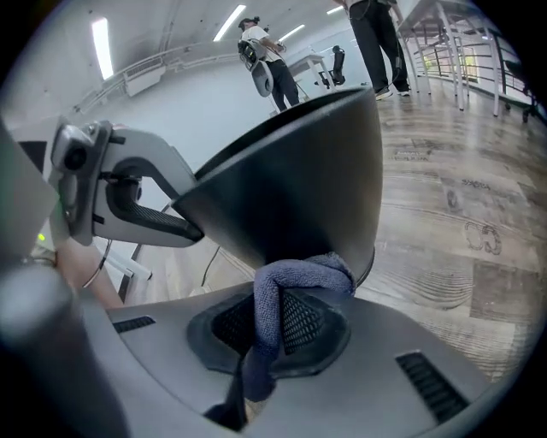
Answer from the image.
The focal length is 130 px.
- Which is closer to the camera if you compare the blue cloth at 298,275 and pixel 234,274?
- the blue cloth at 298,275
- distance from pixel 166,272 to the blue cloth at 298,275?
- approx. 82.6 cm
- How far away from the viewer does pixel 334,284 sit?
- approx. 9.1 cm
